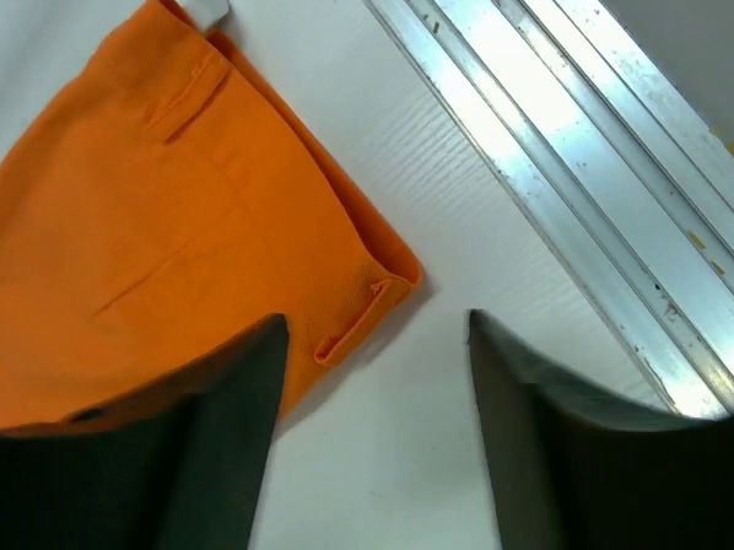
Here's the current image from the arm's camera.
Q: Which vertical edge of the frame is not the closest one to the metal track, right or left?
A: Left.
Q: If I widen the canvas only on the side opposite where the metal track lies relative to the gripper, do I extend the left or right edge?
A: Left.
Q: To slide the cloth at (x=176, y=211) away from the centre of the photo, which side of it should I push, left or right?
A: Right.
